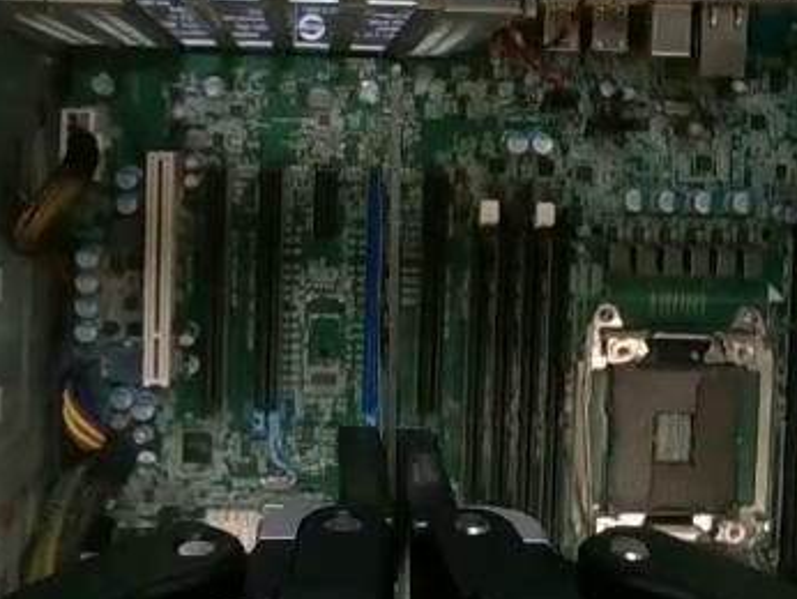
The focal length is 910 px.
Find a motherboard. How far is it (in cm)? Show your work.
Position in the image: (517, 247)
Endpoints: (72, 273), (790, 285)
Size in the image = sqrt((790 - 72)^2 + (285 - 273)^2) = 718 px
True size ≈ 27.4 cm
Depth = focal length * true size / size in the image = 910 * 27.4 / 718 = 34.7 cm
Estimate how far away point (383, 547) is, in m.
0.10
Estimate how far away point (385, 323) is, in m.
0.34
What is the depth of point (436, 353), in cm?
34.0
